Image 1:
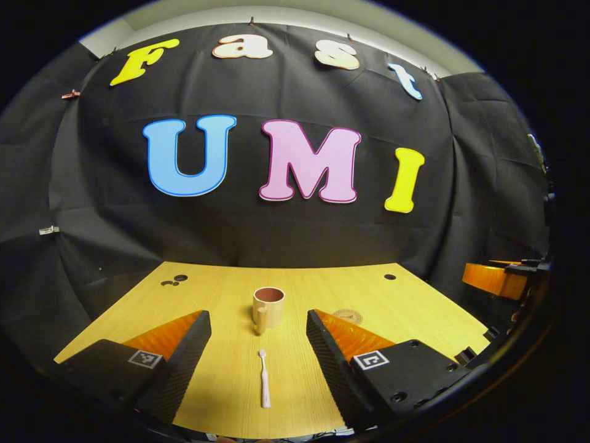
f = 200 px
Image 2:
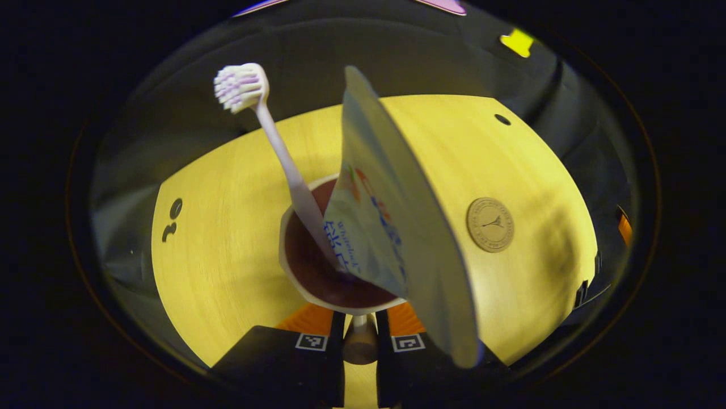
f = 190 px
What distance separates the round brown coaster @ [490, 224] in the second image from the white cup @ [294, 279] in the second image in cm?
Just about 26 centimetres.
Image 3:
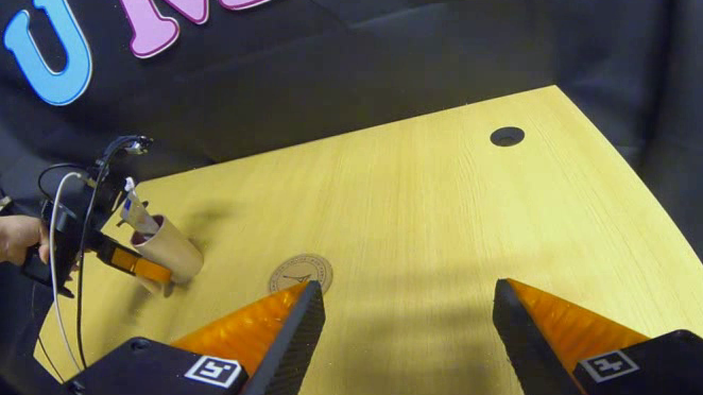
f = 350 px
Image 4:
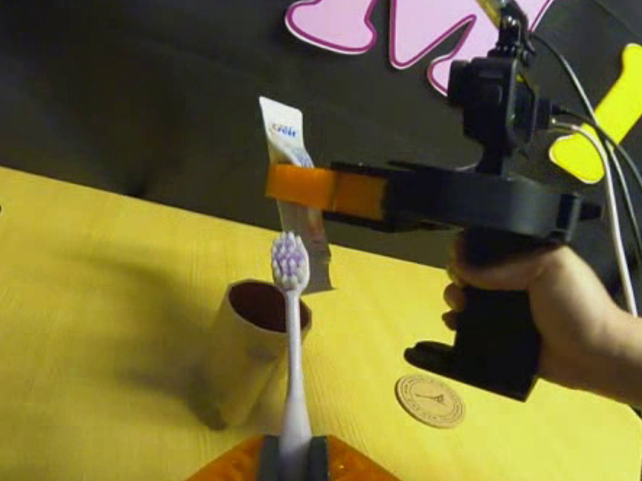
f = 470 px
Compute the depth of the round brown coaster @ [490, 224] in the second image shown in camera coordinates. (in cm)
It's 21 centimetres away.
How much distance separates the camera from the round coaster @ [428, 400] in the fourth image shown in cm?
The camera is 47 centimetres from the round coaster @ [428, 400] in the fourth image shown.
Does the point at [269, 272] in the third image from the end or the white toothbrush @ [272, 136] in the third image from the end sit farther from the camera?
The point at [269, 272] in the third image from the end is further.
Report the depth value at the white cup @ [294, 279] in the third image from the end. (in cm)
Close to 7 centimetres.
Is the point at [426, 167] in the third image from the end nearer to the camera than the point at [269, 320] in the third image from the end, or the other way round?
The point at [269, 320] in the third image from the end sits closer.
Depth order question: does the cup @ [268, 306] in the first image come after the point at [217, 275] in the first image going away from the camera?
no
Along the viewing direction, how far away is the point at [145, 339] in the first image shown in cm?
Estimated at 7 centimetres.
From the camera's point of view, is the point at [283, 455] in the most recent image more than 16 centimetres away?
no
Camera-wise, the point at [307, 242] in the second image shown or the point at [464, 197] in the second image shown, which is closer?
Should be the point at [307, 242] in the second image shown.
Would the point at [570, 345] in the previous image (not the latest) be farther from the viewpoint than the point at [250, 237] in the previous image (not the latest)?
no
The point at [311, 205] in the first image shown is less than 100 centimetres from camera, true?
yes
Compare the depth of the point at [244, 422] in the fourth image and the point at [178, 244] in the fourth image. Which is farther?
I think the point at [178, 244] in the fourth image.
